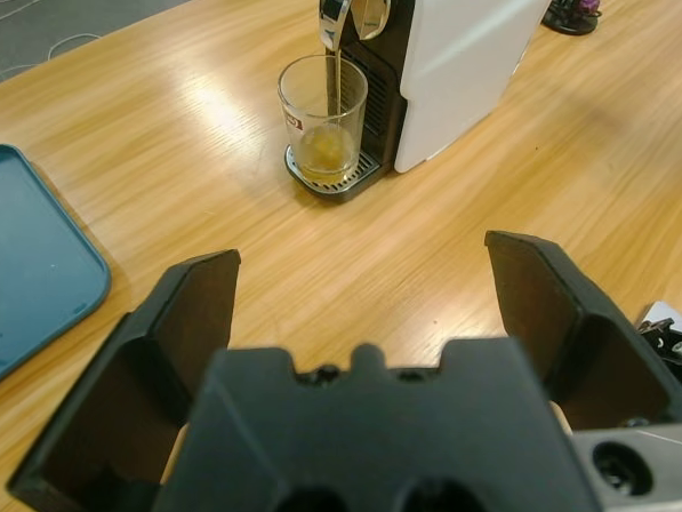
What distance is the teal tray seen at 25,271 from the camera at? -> 12 in
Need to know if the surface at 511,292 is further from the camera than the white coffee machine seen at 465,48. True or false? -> False
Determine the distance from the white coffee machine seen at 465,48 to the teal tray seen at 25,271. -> 17 in
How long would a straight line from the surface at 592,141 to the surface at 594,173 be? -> 2 in
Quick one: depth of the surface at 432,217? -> 14 in
